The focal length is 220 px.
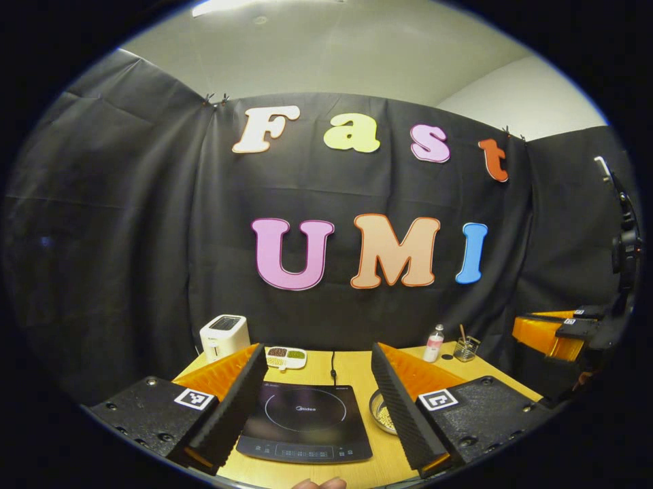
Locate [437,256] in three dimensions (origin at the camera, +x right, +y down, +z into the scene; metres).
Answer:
(0.433, 0.050, 0.767)

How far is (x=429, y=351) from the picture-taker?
653 mm

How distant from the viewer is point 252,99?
754mm

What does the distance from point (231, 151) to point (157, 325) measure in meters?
0.83

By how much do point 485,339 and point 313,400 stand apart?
0.95m

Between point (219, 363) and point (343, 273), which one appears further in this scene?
point (343, 273)

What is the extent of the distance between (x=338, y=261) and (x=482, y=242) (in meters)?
0.64

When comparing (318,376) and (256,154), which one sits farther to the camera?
(256,154)

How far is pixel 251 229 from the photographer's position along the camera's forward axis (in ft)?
2.48

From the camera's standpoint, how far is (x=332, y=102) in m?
0.75

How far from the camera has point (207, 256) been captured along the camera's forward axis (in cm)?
75.0

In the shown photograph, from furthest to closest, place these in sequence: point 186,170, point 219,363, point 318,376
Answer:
point 186,170 → point 318,376 → point 219,363

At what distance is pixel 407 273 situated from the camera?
768mm

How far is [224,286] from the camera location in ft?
2.48

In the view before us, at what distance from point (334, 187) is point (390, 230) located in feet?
0.87

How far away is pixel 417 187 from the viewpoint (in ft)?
2.47

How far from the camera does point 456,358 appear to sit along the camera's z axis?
0.66 metres

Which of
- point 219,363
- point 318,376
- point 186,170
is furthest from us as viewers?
point 186,170

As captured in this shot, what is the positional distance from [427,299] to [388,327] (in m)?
0.20

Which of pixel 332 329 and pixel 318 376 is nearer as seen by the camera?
pixel 318 376

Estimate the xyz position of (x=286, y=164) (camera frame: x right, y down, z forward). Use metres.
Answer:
(-0.147, -0.343, 0.753)

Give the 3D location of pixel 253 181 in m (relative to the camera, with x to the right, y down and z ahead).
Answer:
(-0.273, -0.270, 0.754)

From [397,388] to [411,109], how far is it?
3.549ft
